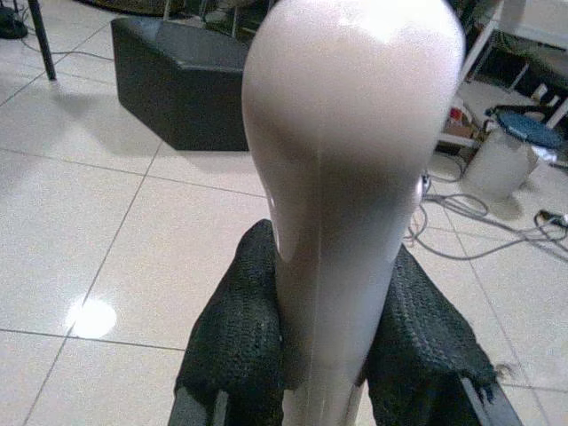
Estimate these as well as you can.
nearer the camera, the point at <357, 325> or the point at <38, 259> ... the point at <357, 325>
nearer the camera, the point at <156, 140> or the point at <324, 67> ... the point at <324, 67>
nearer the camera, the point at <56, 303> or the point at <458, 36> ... the point at <458, 36>
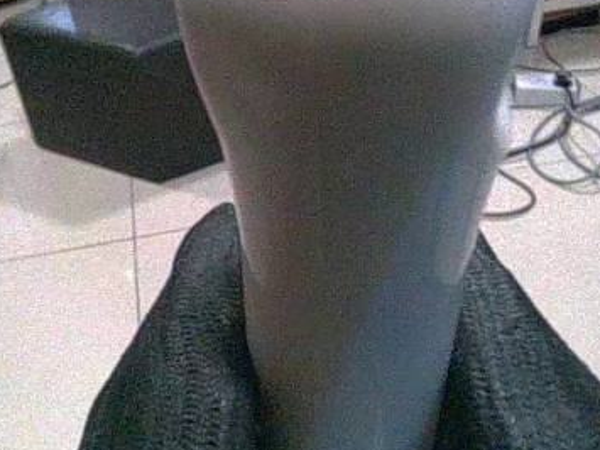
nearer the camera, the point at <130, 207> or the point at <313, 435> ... the point at <313, 435>
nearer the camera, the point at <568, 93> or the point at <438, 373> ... the point at <438, 373>
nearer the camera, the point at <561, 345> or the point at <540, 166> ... the point at <561, 345>
